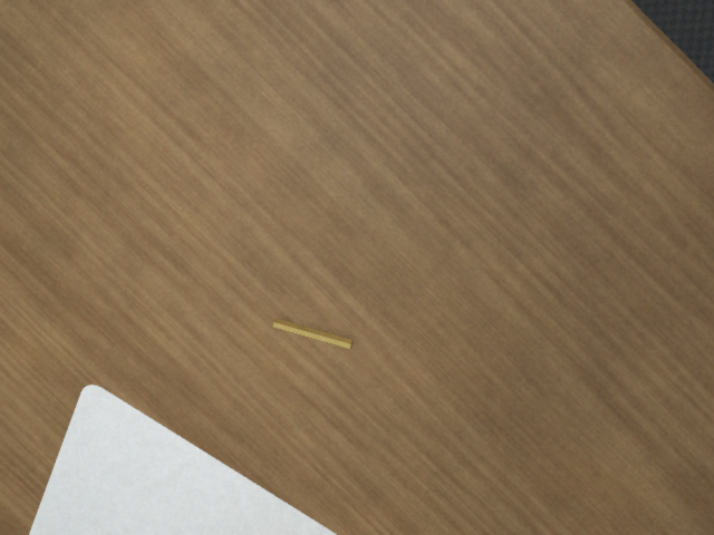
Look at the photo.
closest to cam between point column 599, row 154 and point column 297, row 421? Answer: point column 599, row 154
Which lies at a shorter distance from the camera: point column 18, row 363 or point column 550, row 270? Answer: point column 550, row 270
Tell me how far into the scene point column 275, row 214 sits, measured from the camera. Report lengths in cm. Leave out the unit. Answer: 24.7
How much is the distance from point column 692, row 446 to point column 599, row 154 (cm)? Leave out the unit. Answer: 11.7
Measure the straight-line distance from point column 510, row 460 to point column 297, row 421. Report lengths in cm. Leave out the unit. Answer: 9.3
Find the depth of point column 692, row 446. Report lengths in cm. Leave out the unit. Answer: 23.8
